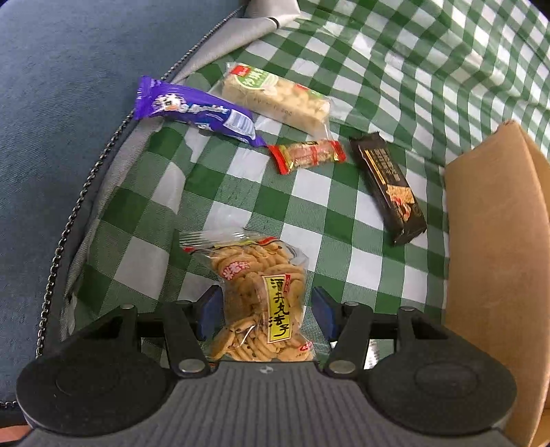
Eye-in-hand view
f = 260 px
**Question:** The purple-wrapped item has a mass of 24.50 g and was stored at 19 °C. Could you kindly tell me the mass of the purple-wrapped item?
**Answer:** 24.50 g

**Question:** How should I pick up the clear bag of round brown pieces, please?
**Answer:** Grip it gently, preferably by the loose plastic at its end, so that the contents aren't crushed.

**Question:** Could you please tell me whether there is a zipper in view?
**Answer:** Yes, a zipper runs along the edge of the fabric on the left.

**Question:** Is it the case that the purple wrapper at (196, 110) is closer to the camera than the green checked cloth at (344, 213)?
**Answer:** Yes

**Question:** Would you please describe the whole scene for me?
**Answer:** Several wrapped snacks are lying on a green and white checked fabric lining, with a zippered edge on the left and part of a cardboard box on the right. A black gripper reaches in from the bottom of the view.

**Question:** distance from camera to the spot at (96, 315)?
**Answer:** About 0.130 m.

